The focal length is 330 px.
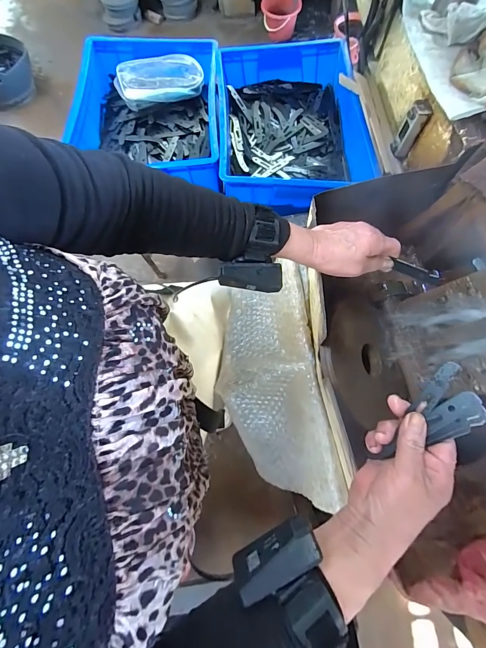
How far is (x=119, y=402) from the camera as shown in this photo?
0.691 feet

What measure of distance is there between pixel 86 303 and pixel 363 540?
29.1 cm

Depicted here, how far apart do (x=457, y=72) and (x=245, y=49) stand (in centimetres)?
47.5

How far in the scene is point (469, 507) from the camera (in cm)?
45.4

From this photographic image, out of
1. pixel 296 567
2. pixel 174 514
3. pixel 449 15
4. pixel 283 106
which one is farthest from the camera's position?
pixel 283 106

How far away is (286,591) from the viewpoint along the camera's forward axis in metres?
0.300

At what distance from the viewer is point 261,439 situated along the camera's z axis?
0.610m

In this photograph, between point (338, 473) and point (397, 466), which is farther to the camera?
point (338, 473)

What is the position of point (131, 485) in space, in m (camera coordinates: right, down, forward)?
(-0.063, 0.086, 0.214)

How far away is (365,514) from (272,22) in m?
2.162

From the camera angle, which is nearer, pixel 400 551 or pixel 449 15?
pixel 400 551

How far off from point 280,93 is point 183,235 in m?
0.628

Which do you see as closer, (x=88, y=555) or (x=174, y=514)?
(x=88, y=555)

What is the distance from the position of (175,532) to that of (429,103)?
2.125 ft

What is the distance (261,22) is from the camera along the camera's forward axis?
150.9 cm

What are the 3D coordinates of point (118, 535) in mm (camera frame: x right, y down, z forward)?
(-65, 106, 205)

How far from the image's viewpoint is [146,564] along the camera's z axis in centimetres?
21.4

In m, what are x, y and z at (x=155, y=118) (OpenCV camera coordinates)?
(-0.210, -0.502, 0.703)

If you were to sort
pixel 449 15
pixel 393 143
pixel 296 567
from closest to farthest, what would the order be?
pixel 296 567
pixel 449 15
pixel 393 143

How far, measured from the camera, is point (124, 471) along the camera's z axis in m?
0.209

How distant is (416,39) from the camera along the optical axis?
43.4cm

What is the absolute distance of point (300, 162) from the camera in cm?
66.7

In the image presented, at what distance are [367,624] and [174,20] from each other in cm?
278.4
